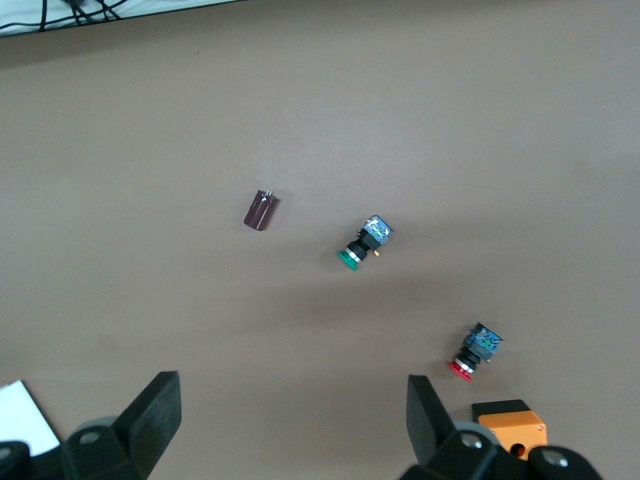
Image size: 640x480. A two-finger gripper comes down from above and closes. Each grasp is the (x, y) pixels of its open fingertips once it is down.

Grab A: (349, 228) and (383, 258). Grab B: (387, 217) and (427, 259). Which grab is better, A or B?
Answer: A

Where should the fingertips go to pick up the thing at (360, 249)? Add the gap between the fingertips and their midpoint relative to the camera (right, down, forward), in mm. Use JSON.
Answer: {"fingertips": [[350, 228], [382, 257]], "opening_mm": 61, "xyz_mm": [62, 2, 549]}

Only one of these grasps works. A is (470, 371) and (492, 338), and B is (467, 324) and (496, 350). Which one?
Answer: B

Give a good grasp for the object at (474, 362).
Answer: [[453, 331], [492, 366]]

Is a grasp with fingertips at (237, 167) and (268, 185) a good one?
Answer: No

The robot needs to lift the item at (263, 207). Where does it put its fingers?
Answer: [[246, 202], [278, 217]]

